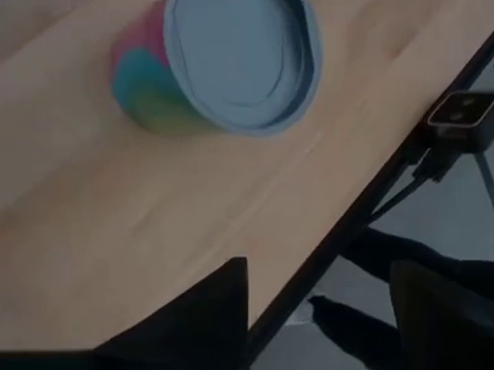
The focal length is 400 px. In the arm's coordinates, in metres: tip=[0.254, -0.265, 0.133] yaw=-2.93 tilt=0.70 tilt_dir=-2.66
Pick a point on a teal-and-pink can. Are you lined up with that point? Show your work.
Teal-and-pink can: pixel (217, 58)
Where the gripper would land if lowered vertically: (150, 211)
Offset right in the picture ≈ -0.001 m
Offset up in the picture ≈ 0.066 m
Picture right, in the arm's axes = (cos(yaw), sin(yaw)) = (cos(-2.93), sin(-2.93)) = (-0.978, -0.210)
Picture up, in the arm's axes = (-sin(yaw), cos(yaw)) = (0.210, -0.978)
Move = offset right × picture right + offset up × picture up = -0.001 × (-0.978, -0.210) + 0.066 × (0.210, -0.978) = (0.015, -0.064) m
Goal = tip + move = (0.254, -0.265) + (0.015, -0.064) = (0.269, -0.329) m
Length of the move = √(0.015² + (-0.064)²) = 0.066 m
Lined up (within 0.02 m)? 0.066 ≥ 0.02, so no
